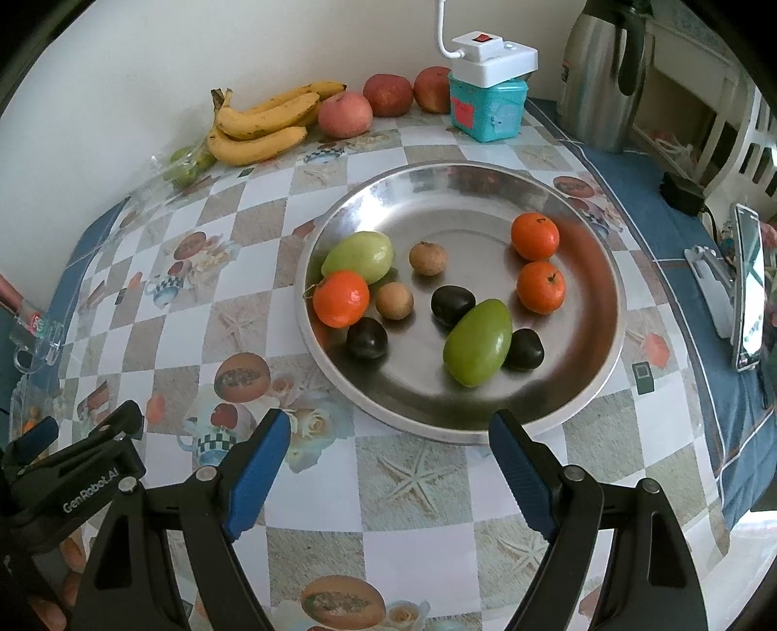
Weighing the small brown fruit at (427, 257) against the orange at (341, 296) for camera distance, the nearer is the orange.
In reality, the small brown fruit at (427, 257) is 2.8 cm wide.
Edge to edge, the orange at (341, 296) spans 3.6 cm.
